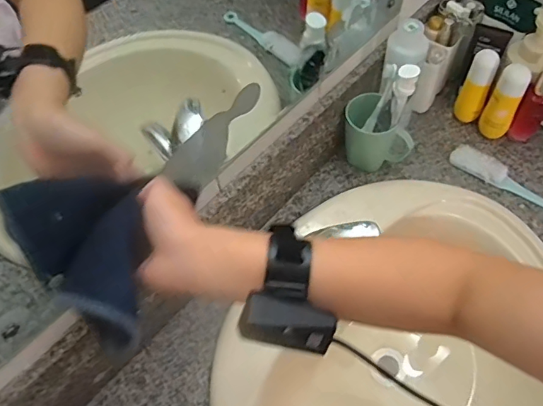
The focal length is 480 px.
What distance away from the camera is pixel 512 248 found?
69.2 centimetres

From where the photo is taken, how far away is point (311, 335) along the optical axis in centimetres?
36.0

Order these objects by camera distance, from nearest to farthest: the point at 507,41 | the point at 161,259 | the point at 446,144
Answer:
1. the point at 161,259
2. the point at 507,41
3. the point at 446,144

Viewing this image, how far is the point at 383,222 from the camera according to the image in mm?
712

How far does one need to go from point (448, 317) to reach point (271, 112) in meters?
0.571

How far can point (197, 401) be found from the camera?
637 millimetres

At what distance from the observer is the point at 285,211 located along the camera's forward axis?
76.4cm

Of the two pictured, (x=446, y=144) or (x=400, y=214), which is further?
(x=446, y=144)

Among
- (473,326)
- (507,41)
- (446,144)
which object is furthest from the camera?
(446,144)

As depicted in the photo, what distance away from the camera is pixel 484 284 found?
0.345 meters

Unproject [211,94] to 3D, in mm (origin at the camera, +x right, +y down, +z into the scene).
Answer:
(-106, -207, 891)

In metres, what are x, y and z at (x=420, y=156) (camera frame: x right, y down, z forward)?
(0.260, -0.083, 0.802)

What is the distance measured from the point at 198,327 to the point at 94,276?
0.242 meters

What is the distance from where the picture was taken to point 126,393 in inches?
25.39

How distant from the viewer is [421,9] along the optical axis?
2.500 feet

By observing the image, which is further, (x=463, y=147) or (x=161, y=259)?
(x=463, y=147)

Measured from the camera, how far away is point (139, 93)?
917 millimetres

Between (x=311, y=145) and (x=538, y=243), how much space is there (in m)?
0.369

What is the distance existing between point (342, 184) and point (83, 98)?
0.507m

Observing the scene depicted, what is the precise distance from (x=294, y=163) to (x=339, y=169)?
4.89 inches

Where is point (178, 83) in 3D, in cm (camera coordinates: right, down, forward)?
(-17.3, -23.3, 91.9)

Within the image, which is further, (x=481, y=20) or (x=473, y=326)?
(x=481, y=20)

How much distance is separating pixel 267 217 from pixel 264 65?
0.331 metres
